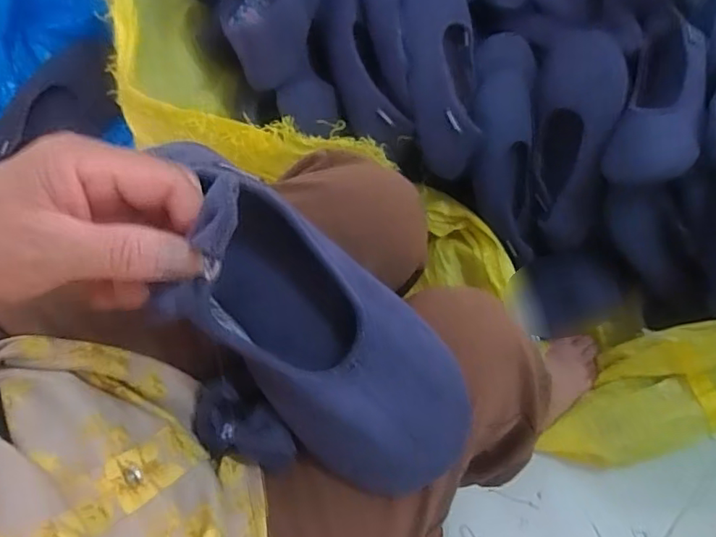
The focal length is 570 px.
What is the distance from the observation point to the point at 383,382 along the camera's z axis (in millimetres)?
322

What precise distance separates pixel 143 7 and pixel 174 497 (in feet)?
2.153

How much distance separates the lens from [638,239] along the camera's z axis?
71.8 cm

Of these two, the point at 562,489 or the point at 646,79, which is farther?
the point at 562,489

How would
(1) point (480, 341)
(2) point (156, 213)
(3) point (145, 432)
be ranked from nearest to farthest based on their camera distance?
1. (2) point (156, 213)
2. (3) point (145, 432)
3. (1) point (480, 341)

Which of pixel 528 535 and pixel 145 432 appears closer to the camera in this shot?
pixel 145 432

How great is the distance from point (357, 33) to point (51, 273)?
1.865ft

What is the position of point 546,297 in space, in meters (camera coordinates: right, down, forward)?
(0.246, 0.037, 0.737)

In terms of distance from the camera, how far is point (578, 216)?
0.692 m

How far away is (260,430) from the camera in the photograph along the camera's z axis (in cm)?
34.4

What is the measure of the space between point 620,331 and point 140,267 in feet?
2.432

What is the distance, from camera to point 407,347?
33.2 centimetres

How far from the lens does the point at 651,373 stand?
0.740 meters

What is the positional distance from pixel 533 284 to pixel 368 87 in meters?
0.324

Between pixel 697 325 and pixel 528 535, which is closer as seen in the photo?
pixel 697 325

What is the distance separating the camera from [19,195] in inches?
8.97

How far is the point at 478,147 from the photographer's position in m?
0.664

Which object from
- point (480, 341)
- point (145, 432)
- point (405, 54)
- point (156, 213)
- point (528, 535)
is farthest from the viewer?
point (528, 535)

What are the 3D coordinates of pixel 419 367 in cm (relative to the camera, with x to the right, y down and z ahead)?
(3.6, 5.8, 33.0)

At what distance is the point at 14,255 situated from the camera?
0.218 metres

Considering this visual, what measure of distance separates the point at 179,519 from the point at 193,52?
0.600m

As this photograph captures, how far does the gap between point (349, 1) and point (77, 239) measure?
22.79 inches

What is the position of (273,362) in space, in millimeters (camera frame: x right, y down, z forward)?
(-47, 52, 312)
